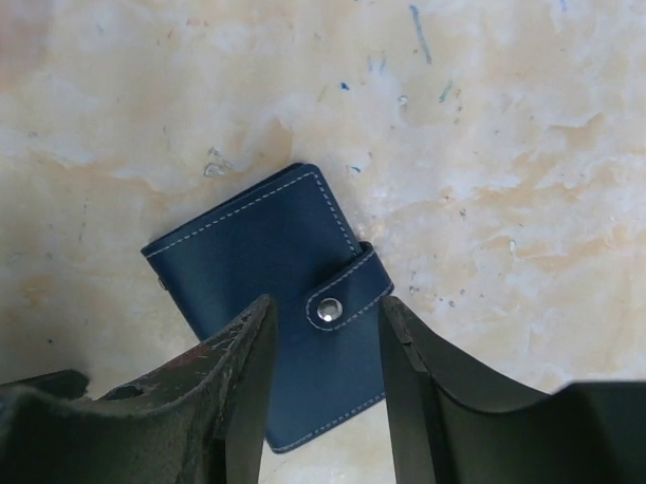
Pixel (65, 238) is at a depth of 18.6cm.
The estimated depth of pixel (162, 43) from the camera is 17.7cm.
Pixel (523, 36) and pixel (178, 399) differ in depth, and the closer of them is pixel (178, 399).
